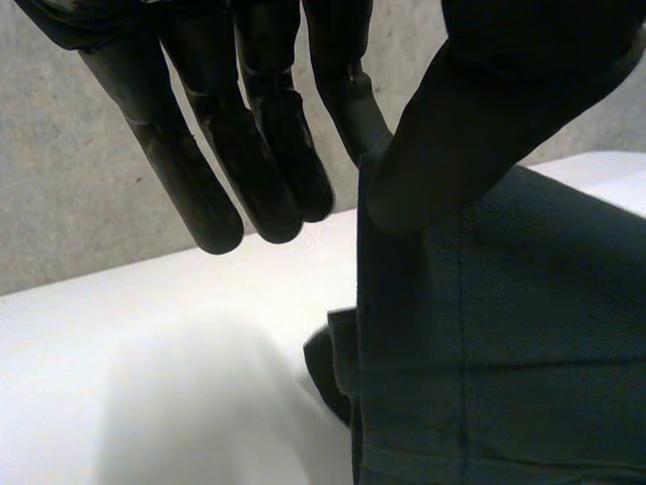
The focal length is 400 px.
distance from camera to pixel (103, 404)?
~259 mm.
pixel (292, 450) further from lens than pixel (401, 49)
No.
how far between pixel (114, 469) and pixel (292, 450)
~96 mm.
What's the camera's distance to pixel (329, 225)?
~549 mm.
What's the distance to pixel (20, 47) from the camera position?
~401 mm.
